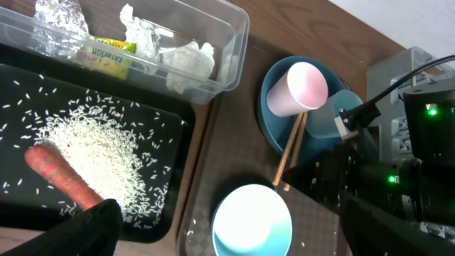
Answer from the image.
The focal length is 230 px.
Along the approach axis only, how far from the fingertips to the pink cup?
26.7 centimetres.
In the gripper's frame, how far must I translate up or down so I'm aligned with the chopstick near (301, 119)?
Down: 8.8 centimetres.
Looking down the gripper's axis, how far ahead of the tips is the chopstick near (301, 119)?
28.9 centimetres.
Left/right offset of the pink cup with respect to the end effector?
Right: 10.4 centimetres.
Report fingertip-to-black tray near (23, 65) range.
34.9 centimetres.
